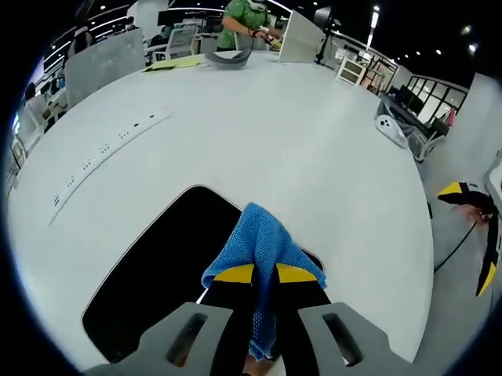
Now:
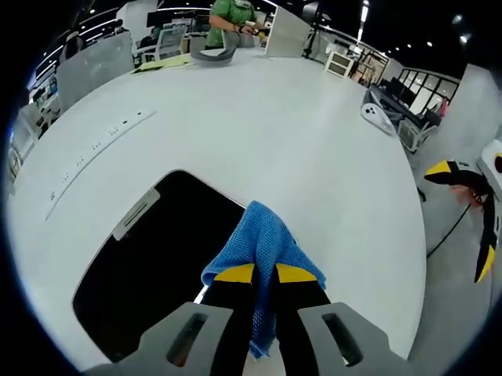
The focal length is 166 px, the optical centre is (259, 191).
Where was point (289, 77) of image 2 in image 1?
[304, 84]
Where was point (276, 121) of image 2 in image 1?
[295, 133]
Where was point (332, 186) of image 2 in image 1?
[351, 203]
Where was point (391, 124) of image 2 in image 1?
[404, 136]
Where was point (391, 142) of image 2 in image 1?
[403, 155]
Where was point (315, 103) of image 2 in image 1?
[331, 113]
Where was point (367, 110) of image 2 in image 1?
[382, 122]
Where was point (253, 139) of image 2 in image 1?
[274, 151]
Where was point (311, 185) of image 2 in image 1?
[331, 203]
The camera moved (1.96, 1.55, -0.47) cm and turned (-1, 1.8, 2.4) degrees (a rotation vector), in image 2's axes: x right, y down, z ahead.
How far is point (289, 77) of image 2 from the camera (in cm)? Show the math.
In image 1: (304, 84)
Lens distortion: too large to triangulate
Estimated depth ≈ 49.5 cm
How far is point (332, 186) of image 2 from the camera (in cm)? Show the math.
In image 1: (351, 203)
Lens distortion: too large to triangulate
Estimated depth ≈ 21.1 cm
